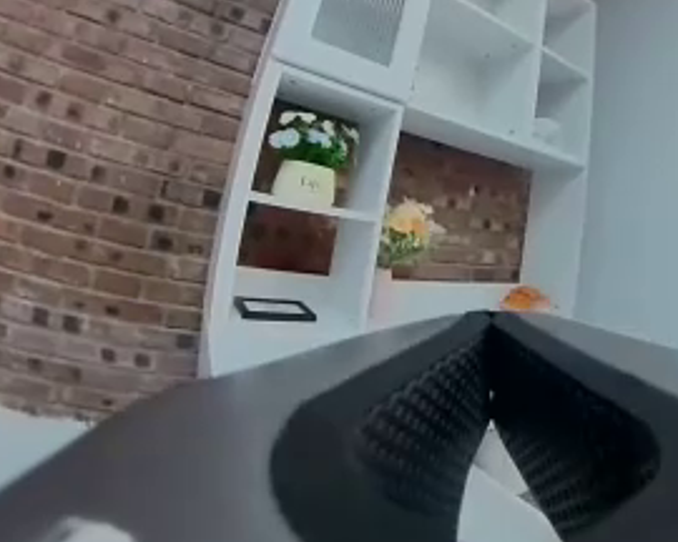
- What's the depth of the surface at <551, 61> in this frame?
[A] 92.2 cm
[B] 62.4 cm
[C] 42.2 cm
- A
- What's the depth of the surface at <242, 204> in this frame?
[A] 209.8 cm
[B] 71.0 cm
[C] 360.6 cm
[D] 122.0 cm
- B
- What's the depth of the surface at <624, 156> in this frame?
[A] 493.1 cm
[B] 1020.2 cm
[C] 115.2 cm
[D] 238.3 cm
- C
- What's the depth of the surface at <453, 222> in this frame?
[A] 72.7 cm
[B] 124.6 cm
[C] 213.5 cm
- B
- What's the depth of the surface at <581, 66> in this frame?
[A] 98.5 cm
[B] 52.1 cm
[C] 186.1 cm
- A
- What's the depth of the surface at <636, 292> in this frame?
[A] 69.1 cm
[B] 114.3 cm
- B
